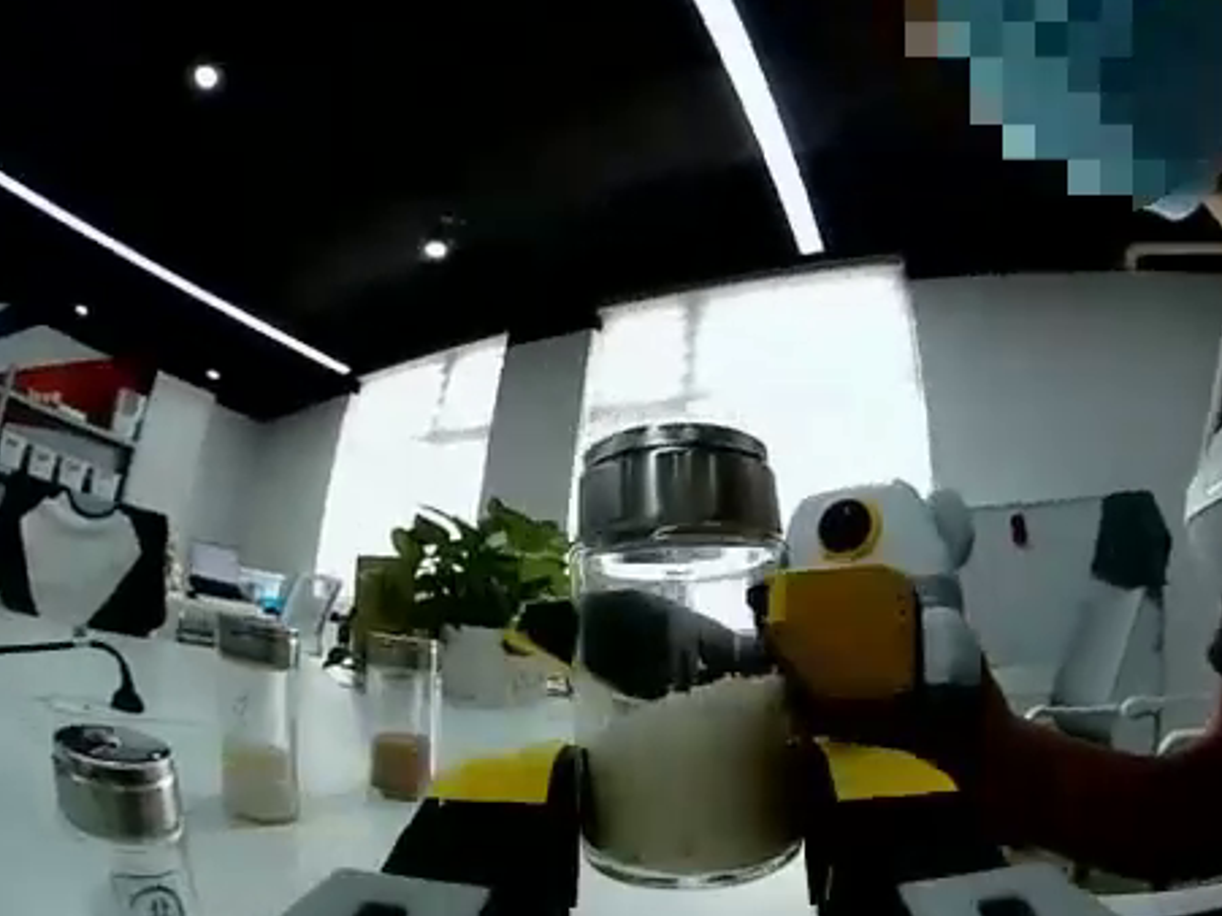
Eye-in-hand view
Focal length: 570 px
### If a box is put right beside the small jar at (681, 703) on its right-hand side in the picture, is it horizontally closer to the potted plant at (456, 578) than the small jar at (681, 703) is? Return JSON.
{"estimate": "no"}

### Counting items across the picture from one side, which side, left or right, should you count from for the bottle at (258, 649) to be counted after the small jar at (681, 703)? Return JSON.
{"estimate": "right"}

